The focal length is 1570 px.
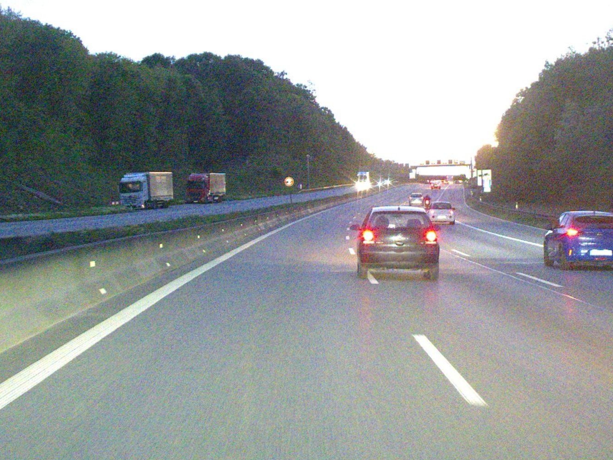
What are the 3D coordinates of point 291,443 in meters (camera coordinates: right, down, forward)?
(-0.10, 1.36, 10.02)

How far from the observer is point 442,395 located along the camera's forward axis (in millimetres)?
12609

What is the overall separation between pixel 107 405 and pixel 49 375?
6.44ft

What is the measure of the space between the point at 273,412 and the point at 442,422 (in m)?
1.32

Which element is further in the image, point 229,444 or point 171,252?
point 171,252

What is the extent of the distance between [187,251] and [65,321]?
59.1ft

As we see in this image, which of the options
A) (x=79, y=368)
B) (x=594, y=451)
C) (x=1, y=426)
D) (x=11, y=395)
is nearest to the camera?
(x=594, y=451)

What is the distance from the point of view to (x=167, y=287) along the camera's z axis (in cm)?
2666

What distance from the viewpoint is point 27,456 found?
9468 mm

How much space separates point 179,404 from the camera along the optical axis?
467 inches

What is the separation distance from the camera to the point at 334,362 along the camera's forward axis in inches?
594

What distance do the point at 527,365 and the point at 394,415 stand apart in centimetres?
404

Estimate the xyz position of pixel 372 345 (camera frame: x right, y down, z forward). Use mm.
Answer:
(713, 1239, 16896)

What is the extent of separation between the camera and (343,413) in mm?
11537

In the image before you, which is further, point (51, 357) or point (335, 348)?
point (335, 348)

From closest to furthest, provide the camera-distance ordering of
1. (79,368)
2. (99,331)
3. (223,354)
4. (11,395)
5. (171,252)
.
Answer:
(11,395), (79,368), (223,354), (99,331), (171,252)

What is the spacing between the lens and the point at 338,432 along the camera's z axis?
1056cm

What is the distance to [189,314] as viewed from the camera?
819 inches

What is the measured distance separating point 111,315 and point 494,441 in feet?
35.5

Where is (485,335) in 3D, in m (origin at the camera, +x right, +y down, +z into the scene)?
(2.10, 1.23, 18.41)

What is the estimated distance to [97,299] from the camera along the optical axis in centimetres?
2127

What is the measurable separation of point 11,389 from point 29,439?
253 centimetres

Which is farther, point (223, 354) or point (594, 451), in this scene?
point (223, 354)
